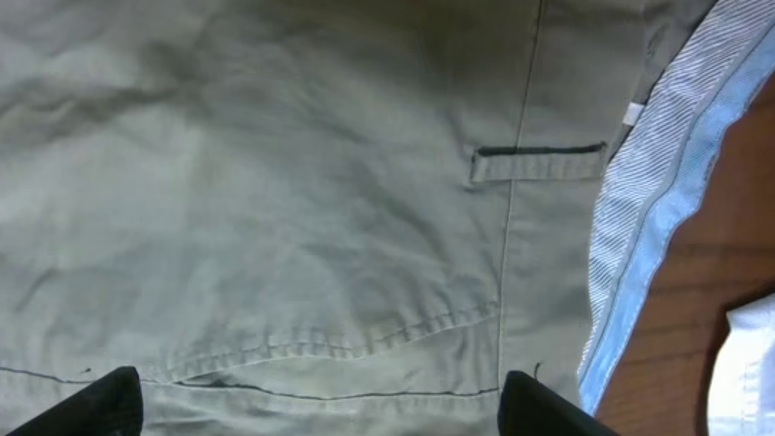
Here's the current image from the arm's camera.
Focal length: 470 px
### How far away along the pointing direction is the white cloth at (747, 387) from the gripper fingertips? I need it in mm.
93

### How big is the sideways gap from the hand to the white cloth, and which way? I need it in mm. Positive means right.
+195

